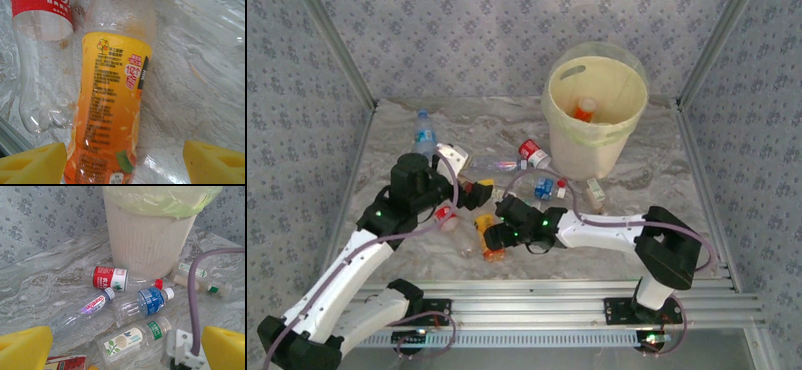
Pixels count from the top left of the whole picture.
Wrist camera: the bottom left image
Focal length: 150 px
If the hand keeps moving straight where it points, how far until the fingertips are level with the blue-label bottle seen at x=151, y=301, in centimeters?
About 23 cm, forward only.

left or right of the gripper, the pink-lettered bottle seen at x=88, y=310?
The answer is left.

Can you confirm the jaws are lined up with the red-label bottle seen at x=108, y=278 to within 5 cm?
no

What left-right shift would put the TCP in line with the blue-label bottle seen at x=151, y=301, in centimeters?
About 6 cm to the right.

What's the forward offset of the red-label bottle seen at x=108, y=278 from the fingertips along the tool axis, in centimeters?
30 cm forward.

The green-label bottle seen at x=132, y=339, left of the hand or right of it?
Right.

